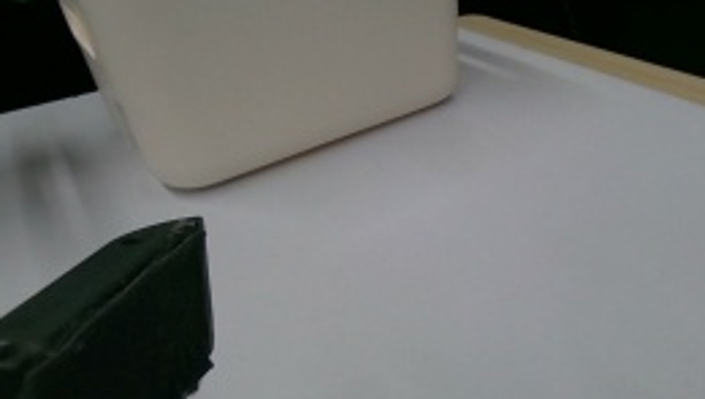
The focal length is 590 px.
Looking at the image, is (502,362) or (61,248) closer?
(502,362)

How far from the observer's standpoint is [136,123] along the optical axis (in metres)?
0.366

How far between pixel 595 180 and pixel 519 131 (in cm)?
8.4

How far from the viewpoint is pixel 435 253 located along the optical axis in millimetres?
304

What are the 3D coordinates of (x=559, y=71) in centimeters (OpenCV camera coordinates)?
(17.8, -11.0, 48.6)

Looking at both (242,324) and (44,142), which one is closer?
(242,324)

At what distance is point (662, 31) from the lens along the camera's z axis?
1.294m

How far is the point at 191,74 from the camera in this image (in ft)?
1.153

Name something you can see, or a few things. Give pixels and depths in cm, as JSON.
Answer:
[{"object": "bin", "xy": [258, 17], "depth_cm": 35.5}]

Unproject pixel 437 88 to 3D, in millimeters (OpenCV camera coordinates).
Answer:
(67, -86, 451)

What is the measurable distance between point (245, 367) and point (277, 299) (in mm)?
42

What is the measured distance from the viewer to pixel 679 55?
129.7 cm

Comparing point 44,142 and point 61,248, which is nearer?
point 61,248

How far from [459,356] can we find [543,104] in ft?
0.855

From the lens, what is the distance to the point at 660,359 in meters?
0.220

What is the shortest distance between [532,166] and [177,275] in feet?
1.027

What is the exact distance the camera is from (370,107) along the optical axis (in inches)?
16.72

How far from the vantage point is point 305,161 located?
41.4 centimetres
